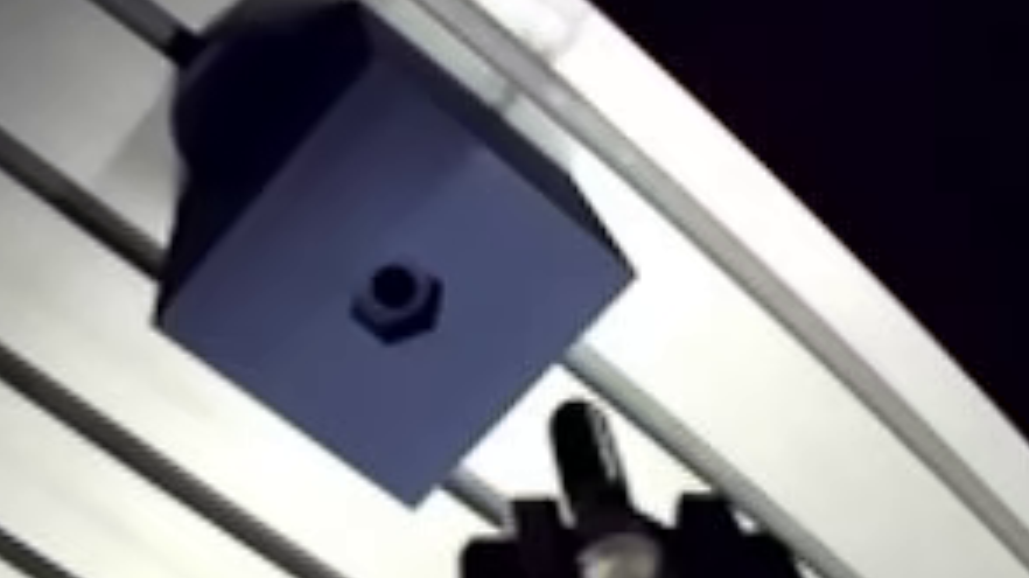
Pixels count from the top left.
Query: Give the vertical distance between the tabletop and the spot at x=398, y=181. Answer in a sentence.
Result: Relative to the tabletop, the height of the spot at x=398, y=181 is 0.071 m.
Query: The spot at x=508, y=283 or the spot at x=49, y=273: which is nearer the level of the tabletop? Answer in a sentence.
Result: Of the spot at x=508, y=283 and the spot at x=49, y=273, the spot at x=49, y=273 is lower.
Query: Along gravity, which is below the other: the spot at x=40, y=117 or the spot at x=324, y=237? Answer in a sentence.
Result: Of the spot at x=40, y=117 and the spot at x=324, y=237, the spot at x=40, y=117 is lower.
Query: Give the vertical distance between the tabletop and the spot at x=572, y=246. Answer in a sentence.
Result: Measured up from the tabletop, the spot at x=572, y=246 is at 0.070 m.
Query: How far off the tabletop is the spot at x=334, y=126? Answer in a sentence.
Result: Relative to the tabletop, the height of the spot at x=334, y=126 is 0.071 m.
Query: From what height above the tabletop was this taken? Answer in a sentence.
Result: The camera is 0.332 m above the tabletop.
